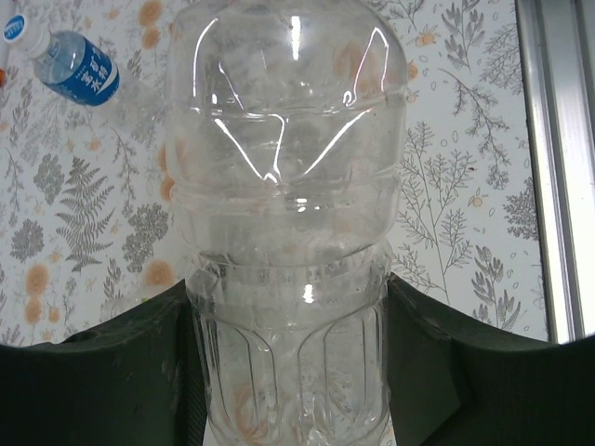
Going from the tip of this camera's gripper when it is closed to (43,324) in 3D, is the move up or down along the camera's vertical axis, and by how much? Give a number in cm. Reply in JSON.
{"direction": "down", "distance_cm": 11.0}

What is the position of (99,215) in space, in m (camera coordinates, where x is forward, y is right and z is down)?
(0.459, -0.247, -0.011)

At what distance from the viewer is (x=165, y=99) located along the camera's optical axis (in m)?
0.454

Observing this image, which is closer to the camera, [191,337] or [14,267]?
[191,337]

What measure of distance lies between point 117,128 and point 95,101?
0.094 m

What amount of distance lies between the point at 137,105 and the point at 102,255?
0.188 m

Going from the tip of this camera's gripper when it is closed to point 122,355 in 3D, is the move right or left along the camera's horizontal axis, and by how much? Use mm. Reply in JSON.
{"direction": "left", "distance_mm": 34}

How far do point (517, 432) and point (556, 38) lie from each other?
0.387 m

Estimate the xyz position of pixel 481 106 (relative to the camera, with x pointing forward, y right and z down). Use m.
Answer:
(0.331, 0.172, -0.108)

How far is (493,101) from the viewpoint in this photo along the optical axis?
12.94 inches

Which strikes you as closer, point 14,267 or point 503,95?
point 503,95

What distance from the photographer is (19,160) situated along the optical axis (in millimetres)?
526

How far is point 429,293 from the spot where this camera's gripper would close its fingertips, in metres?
0.212

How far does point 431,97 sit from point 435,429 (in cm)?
33.2

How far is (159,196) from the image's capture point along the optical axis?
17.05 inches

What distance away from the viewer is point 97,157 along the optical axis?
0.477 m

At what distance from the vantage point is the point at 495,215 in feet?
1.027

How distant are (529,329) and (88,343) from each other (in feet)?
1.068

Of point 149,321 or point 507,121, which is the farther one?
point 507,121

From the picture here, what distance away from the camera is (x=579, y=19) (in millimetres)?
317

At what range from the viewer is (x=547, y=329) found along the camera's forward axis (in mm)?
288

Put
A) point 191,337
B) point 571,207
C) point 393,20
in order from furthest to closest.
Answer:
point 393,20, point 571,207, point 191,337

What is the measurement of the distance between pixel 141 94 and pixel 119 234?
0.570 feet

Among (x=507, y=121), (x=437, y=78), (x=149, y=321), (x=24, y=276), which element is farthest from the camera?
(x=24, y=276)

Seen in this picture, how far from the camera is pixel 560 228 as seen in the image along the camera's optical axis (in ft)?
0.971

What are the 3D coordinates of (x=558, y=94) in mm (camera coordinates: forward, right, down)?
(313, 229, -112)

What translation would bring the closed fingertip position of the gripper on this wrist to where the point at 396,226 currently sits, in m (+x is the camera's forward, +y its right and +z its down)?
(0.189, 0.094, -0.016)
